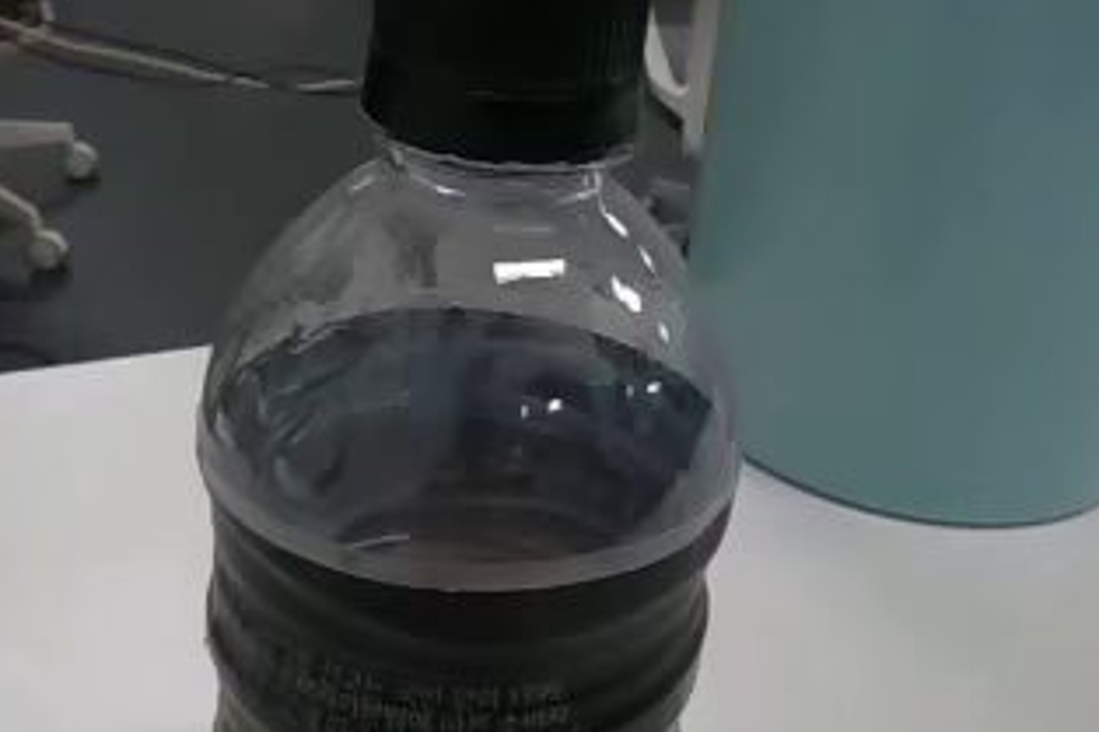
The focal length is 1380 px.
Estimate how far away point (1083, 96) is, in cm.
31.6
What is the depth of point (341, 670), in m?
0.160
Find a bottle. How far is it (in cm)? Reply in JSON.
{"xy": [470, 478], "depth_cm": 14.8}
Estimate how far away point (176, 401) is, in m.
0.402
